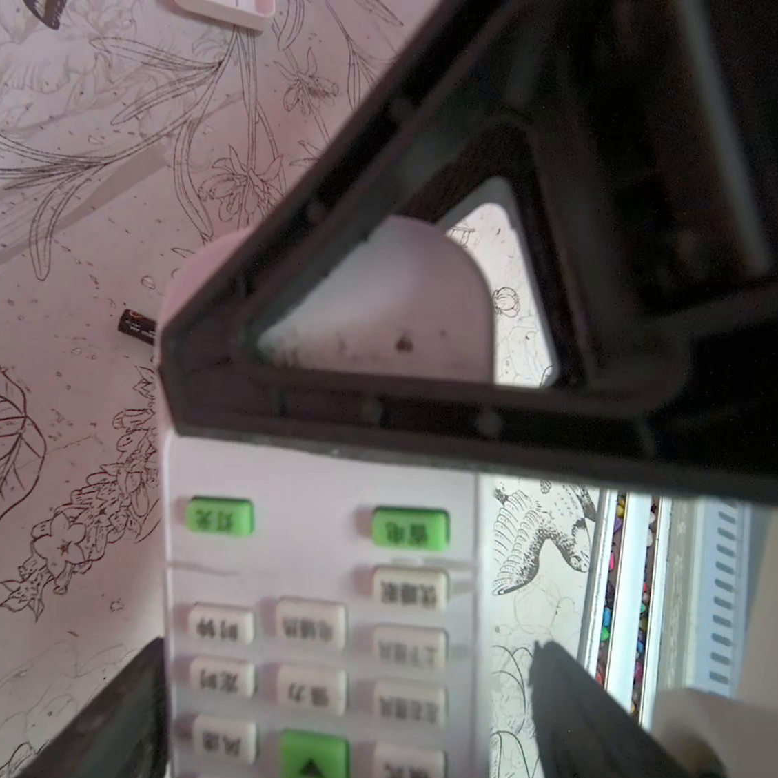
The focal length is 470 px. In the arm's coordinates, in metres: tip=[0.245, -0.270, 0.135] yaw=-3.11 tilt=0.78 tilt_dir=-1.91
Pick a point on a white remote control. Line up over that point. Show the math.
White remote control: at (320, 573)
Where the gripper would land: (349, 673)
Offset right in the image: about -0.012 m
Offset up in the image: about 0.020 m
Image right, in the arm's axes = (cos(yaw), sin(yaw)) = (cos(-3.11), sin(-3.11)) = (-1.000, -0.032)
Image up, in the arm's axes = (-sin(yaw), cos(yaw)) = (0.032, -1.000)
Move = offset right * image right + offset up * image up = -0.012 * (-1.000, -0.032) + 0.020 * (0.032, -1.000) = (0.013, -0.020) m
Goal = tip + move = (0.245, -0.270) + (0.013, -0.020) = (0.258, -0.290) m
Length of the move = sqrt(0.013^2 + (-0.020)^2) = 0.024 m
Already lined up (within 0.02 m)? 0.024 >= 0.02, so no
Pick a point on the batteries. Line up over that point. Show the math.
Batteries: at (137, 324)
Where the gripper would land: (349, 673)
Offset right in the image: about -0.057 m
Offset up in the image: about 0.112 m
Image right, in the arm's axes = (cos(yaw), sin(yaw)) = (cos(-3.11), sin(-3.11)) = (-1.000, -0.032)
Image up, in the arm's axes = (-sin(yaw), cos(yaw)) = (0.032, -1.000)
Move = offset right * image right + offset up * image up = -0.057 * (-1.000, -0.032) + 0.112 * (0.032, -1.000) = (0.061, -0.110) m
Goal = tip + move = (0.245, -0.270) + (0.061, -0.110) = (0.306, -0.380) m
Length of the move = sqrt(0.061^2 + (-0.110)^2) = 0.126 m
Already lined up (within 0.02 m)? 0.126 >= 0.02, so no
